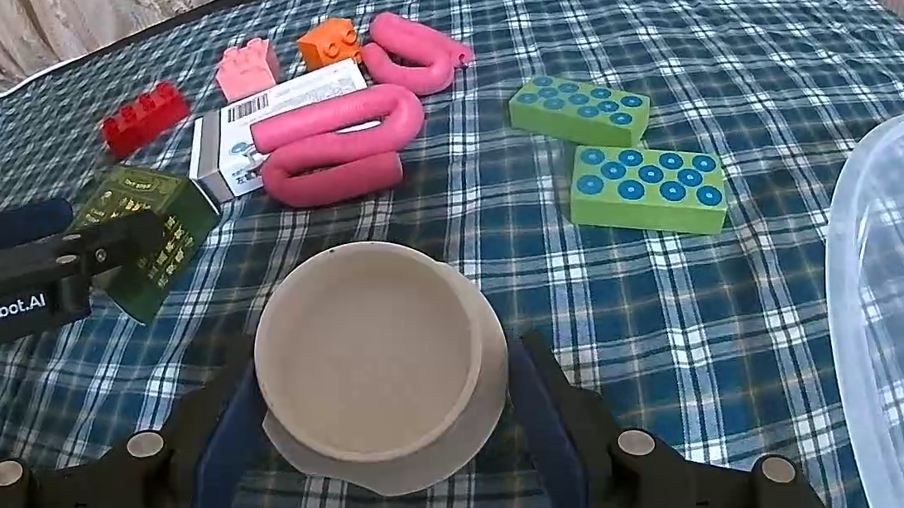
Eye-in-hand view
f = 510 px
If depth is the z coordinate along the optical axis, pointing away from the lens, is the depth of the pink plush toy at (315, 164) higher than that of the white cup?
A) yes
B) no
A
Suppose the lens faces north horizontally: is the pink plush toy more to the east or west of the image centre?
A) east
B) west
B
